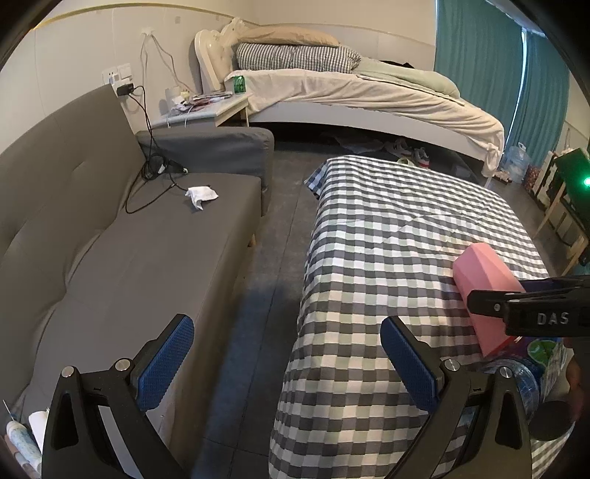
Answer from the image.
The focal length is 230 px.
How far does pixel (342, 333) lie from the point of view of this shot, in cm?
16.0 cm
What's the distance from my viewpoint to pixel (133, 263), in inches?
18.5 in
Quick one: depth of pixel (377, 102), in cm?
105.9 cm
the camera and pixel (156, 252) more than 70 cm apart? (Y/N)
N
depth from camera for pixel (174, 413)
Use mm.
279 mm
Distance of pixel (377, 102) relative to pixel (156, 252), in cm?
137.0 cm
